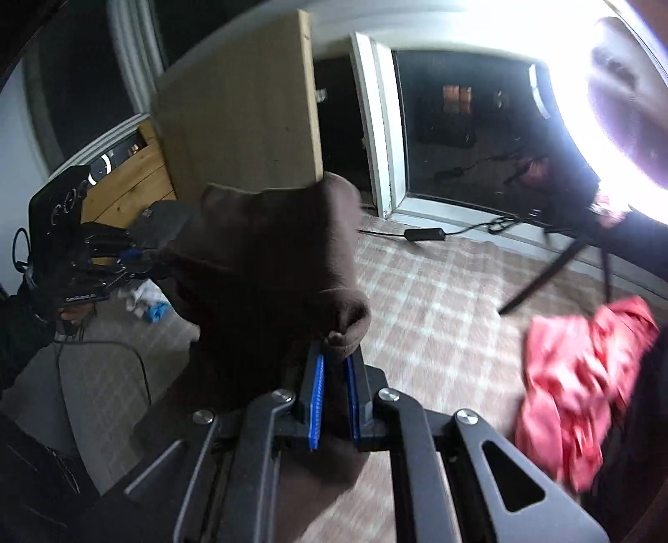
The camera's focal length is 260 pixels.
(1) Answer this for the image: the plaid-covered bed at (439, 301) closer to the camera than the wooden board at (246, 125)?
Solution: Yes
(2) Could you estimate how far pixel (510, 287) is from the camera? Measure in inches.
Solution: 12.1 inches or so.
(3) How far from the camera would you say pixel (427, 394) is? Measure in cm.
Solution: 24.3 centimeters or so.
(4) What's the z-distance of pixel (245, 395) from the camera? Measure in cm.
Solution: Estimated at 17.7 centimeters.
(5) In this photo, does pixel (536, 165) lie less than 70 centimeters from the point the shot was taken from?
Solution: Yes
